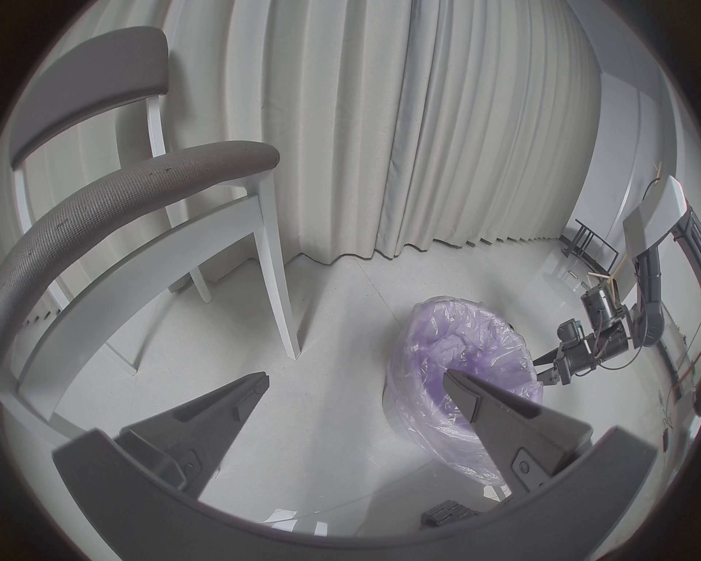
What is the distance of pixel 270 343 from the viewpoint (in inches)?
18.60

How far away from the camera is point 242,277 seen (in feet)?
2.131

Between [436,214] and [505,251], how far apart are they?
782 millimetres

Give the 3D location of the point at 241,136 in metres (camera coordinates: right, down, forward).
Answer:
(-0.304, -0.405, 0.401)

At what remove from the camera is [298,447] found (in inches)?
11.51

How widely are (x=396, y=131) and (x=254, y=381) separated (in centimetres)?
73.3

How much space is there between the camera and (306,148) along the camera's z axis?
0.501m

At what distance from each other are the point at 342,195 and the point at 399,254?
410 mm

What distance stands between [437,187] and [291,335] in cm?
79.2

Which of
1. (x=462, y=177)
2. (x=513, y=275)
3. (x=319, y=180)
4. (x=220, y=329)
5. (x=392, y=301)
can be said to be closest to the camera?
(x=220, y=329)

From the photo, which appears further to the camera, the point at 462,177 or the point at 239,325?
the point at 462,177

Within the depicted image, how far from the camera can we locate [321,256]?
2.351 feet

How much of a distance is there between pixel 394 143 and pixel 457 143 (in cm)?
28.9

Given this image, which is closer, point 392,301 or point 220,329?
point 220,329

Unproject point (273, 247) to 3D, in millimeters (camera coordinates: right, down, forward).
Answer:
(-106, -47, 245)

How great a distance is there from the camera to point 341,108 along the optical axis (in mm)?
405

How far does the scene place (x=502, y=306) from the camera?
0.673m

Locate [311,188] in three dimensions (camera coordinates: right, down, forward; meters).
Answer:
(-0.129, -0.304, 0.575)

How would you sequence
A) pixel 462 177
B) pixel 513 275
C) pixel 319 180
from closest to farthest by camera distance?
pixel 319 180 → pixel 462 177 → pixel 513 275

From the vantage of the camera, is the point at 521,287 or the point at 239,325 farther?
the point at 521,287

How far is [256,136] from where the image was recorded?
38.1 cm

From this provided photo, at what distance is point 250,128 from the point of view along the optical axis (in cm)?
37.4

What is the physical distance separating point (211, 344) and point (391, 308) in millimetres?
560
